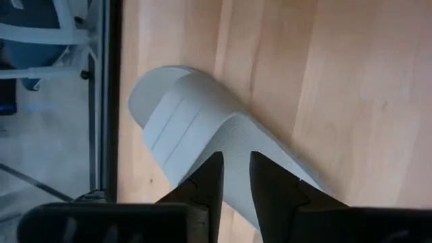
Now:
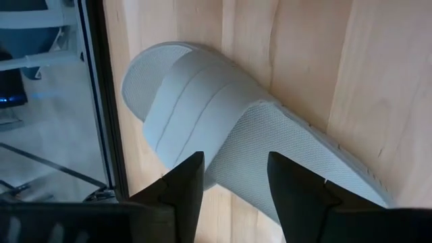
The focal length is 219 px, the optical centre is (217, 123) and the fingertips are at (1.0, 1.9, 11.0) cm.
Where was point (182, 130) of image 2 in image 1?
[175, 134]
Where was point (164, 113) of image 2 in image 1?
[163, 120]
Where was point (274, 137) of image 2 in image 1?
[247, 146]
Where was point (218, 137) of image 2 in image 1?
[201, 142]
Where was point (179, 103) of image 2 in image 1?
[175, 113]
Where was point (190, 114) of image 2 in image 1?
[183, 123]
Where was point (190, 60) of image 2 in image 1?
[188, 80]
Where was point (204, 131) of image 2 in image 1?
[191, 138]
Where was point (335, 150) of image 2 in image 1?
[296, 159]
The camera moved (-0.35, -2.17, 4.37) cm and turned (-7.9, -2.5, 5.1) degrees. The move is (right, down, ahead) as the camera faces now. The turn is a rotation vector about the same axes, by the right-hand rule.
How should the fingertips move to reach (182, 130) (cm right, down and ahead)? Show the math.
In image 1: (175, 134)
Lens distortion: small
Without the rotation = (175, 134) rotated by (7.9, 2.5, -5.1) degrees = (185, 107)
Parallax in y = 107 - 130 = -23 px
Pixels from centre = 107 - 123 = -16 px
Depth = (focal length * move down - pixels from centre * move ahead) / parallax = (219 * (-2.17) - (-16) * 4.37) / (-23) = (-475.23 - (-69.92)) / (-23) = -405.31 / (-23) = 17.6 cm
Right of the camera = (x - centre x) * depth / focal length = (182 - 217) * 17.6 / 219 = -2.8 cm
Down from the camera = (y - centre y) * depth / focal length = (130 - 123) * 17.6 / 219 = 0.6 cm
Offset = (right, down, depth) - fingertips = (-2.8, 0.6, 17.6) - (1.0, 1.9, 11.0) = (-3.8, -1.3, 6.6) cm
Between the fingers? no
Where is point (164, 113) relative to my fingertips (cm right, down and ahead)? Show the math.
In image 1: (163, 120)
Lens distortion: small
Without the rotation = (163, 120) rotated by (7.9, 2.5, -5.1) degrees = (171, 94)
Parallax in y = 94 - 113 = -19 px
Pixels from centre = 94 - 123 = -29 px
Depth = (focal length * move down - pixels from centre * move ahead) / parallax = (219 * (-2.17) - (-29) * 4.37) / (-19) = (-475.23 - (-126.73)) / (-19) = -348.5 / (-19) = 18.3 cm
Right of the camera = (x - centre x) * depth / focal length = (164 - 217) * 18.3 / 219 = -4.4 cm
Down from the camera = (y - centre y) * depth / focal length = (113 - 123) * 18.3 / 219 = -0.8 cm
Offset = (right, down, depth) - fingertips = (-4.4, -0.8, 18.3) - (1.0, 1.9, 11.0) = (-5.4, -2.7, 7.3) cm
Between the fingers? no
